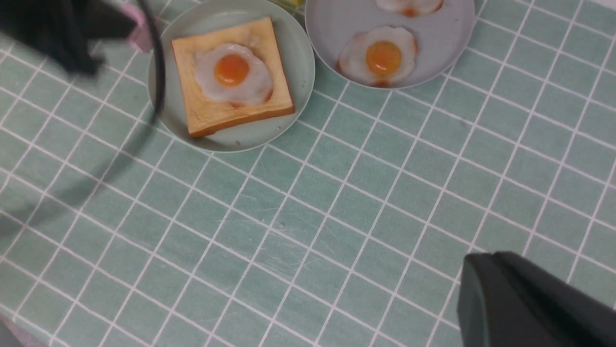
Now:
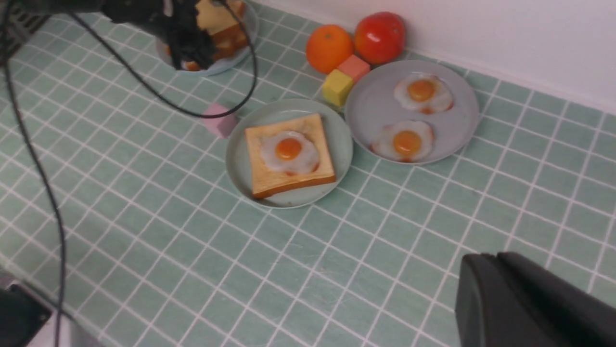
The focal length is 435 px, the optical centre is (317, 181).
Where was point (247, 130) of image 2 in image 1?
[175, 42]
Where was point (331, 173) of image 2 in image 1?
[288, 103]
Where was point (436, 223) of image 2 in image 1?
[416, 164]
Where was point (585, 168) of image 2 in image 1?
[595, 89]
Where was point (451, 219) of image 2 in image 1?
[434, 158]
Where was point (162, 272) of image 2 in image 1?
[82, 235]
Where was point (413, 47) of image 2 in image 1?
out of view
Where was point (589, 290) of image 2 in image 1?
[585, 240]
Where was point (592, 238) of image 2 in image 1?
[594, 178]
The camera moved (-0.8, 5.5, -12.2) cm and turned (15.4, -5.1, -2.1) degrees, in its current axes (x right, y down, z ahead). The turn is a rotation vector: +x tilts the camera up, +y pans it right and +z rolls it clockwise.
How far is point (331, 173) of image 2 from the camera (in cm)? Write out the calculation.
Same point in image 1: (288, 103)
Lens distortion: small
Without the rotation = (288, 103) rotated by (-15.4, 5.1, 2.1) degrees = (328, 221)
Disparity in y = 221 - 173 = 48 px
Pixels from centre = 221 - 181 = 40 px
Depth = (focal length * move down - pixels from centre * move ahead) / disparity = (435 * 5.5 - 40 * (-12.2)) / 48 = (2392.5 - (-488)) / 48 = 2880.5 / 48 = 60.0 cm
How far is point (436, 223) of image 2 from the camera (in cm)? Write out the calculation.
Same point in image 1: (416, 164)
Lens distortion: small
Without the rotation = (416, 164) rotated by (-15.4, 5.1, 2.1) degrees = (460, 289)
Disparity in y = 289 - 223 = 66 px
Pixels from centre = 289 - 181 = 108 px
Depth = (focal length * move down - pixels from centre * move ahead) / disparity = (435 * 5.5 - 108 * (-12.2)) / 66 = (2392.5 - (-1317.6)) / 66 = 3710.1 / 66 = 56.2 cm
